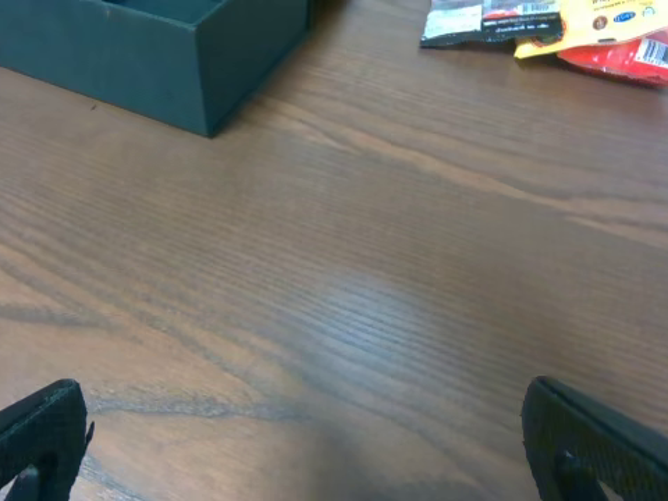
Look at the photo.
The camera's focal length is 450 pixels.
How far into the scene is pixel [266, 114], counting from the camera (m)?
0.329 m
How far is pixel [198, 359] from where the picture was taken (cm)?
21.2 cm
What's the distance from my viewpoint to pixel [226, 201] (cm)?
27.5 cm
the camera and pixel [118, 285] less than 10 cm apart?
nope
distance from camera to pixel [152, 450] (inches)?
7.3 in
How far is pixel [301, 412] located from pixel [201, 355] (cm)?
5.5 cm
